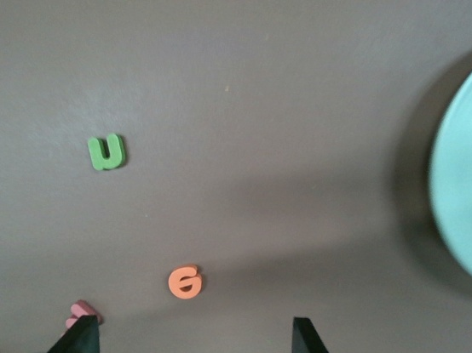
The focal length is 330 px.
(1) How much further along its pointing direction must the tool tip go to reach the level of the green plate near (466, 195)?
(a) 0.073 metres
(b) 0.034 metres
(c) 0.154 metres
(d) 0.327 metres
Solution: a
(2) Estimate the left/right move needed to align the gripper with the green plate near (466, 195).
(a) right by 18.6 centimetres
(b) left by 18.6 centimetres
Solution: a
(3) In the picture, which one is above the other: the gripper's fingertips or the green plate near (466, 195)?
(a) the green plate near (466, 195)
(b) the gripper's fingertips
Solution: a
